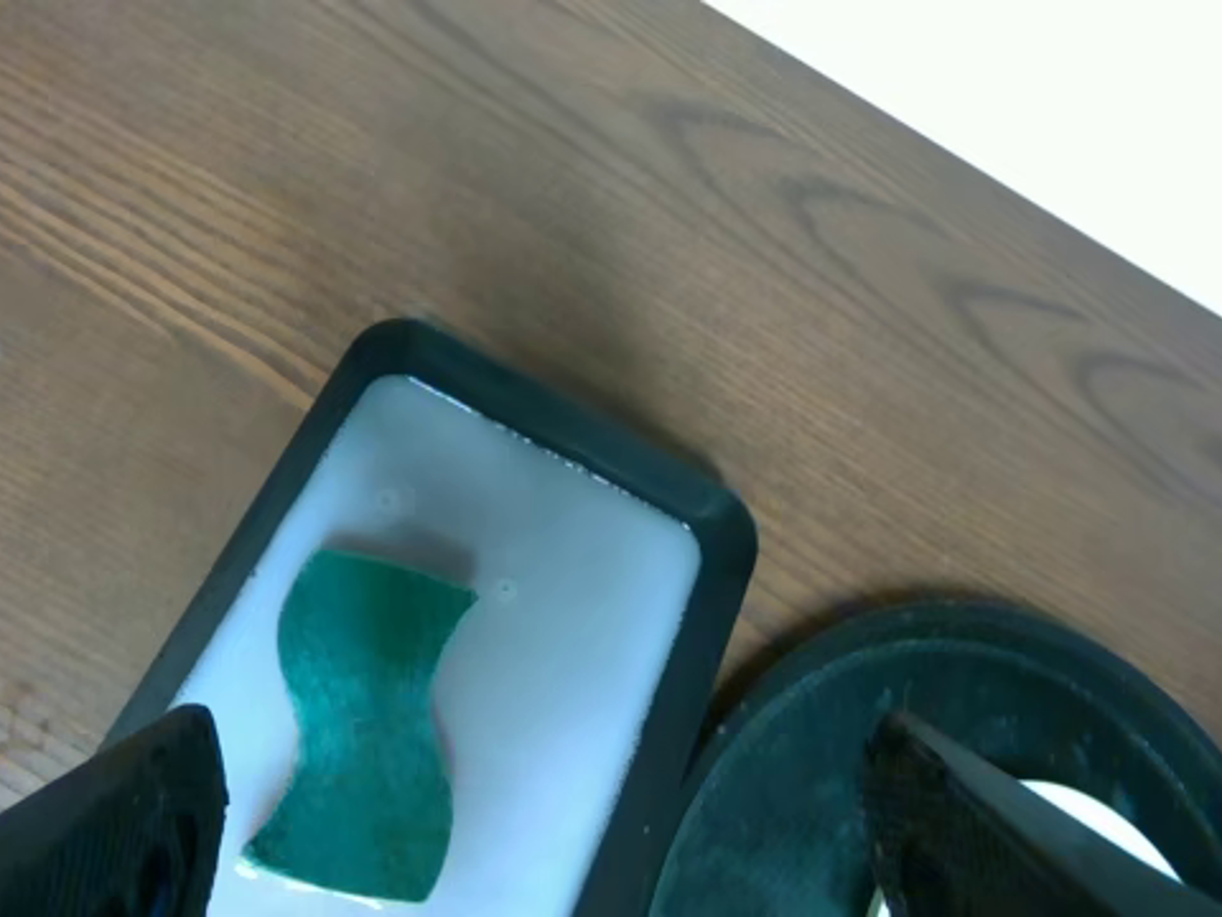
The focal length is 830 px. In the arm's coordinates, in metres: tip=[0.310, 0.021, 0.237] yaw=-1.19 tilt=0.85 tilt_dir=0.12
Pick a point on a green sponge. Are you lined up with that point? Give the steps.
Green sponge: pixel (352, 836)
Where the gripper would land if lowered vertically: (361, 756)
Gap right in the picture ≈ -0.001 m
Gap up in the picture ≈ -0.025 m
Picture right, in the arm's axes = (cos(yaw), sin(yaw)) = (cos(-1.19), sin(-1.19)) = (0.372, -0.928)
Picture up, in the arm's axes = (-sin(yaw), cos(yaw)) = (0.928, 0.372)
Move = gap right * picture right + gap up * picture up = -0.001 * (0.372, -0.928) + (-0.025) * (0.928, 0.372) = (-0.024, -0.008) m
New position = tip + move = (0.310, 0.021) + (-0.024, -0.008) = (0.286, 0.013) m
Distance to move = sqrt((-0.024)^2 + (-0.008)^2) = 0.025 m
Lined up (within 0.02 m)? 0.025 >= 0.02, so no
